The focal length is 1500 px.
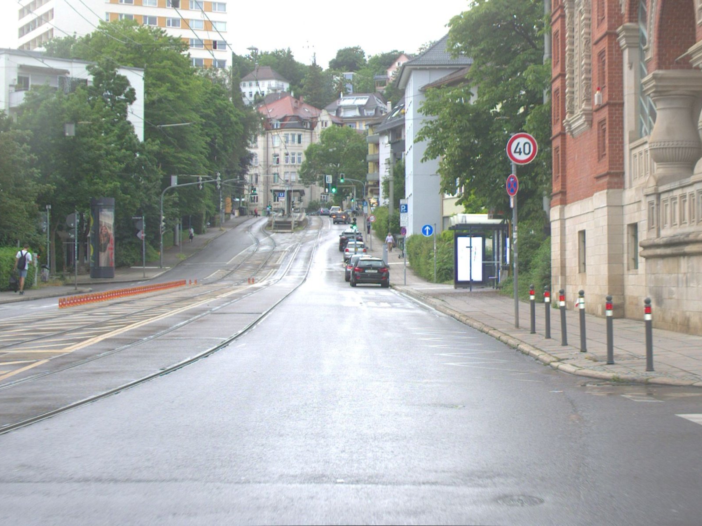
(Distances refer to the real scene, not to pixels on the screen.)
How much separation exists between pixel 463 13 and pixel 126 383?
35830 mm

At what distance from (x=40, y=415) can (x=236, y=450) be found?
299cm

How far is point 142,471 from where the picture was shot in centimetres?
971

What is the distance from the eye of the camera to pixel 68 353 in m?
20.8

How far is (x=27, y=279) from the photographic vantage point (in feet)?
187

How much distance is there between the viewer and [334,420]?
12.3 meters

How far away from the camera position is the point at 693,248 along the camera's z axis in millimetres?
24092

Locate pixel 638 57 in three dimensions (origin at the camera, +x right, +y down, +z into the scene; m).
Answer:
(5.90, -4.19, 30.75)

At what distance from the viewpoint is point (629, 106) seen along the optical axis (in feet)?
102

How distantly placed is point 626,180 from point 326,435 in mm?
20887

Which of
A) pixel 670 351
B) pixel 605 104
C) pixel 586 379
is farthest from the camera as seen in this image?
pixel 605 104

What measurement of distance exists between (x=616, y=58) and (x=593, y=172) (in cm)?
390

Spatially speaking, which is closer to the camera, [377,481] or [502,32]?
[377,481]

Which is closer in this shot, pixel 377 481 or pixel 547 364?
pixel 377 481

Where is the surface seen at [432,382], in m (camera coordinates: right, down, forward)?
(0.88, 1.28, 16.26)

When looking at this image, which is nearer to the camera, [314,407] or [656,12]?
[314,407]

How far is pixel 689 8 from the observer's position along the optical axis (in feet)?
85.6

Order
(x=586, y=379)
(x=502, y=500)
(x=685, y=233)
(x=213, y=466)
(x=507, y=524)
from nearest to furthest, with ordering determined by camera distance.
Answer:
1. (x=507, y=524)
2. (x=502, y=500)
3. (x=213, y=466)
4. (x=586, y=379)
5. (x=685, y=233)

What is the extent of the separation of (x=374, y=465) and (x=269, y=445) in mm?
1204

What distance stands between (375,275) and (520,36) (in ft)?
78.9

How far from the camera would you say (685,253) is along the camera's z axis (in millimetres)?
25047

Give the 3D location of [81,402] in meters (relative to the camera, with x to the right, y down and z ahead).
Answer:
(-2.53, 1.30, 14.14)

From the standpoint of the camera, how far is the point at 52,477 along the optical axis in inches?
373
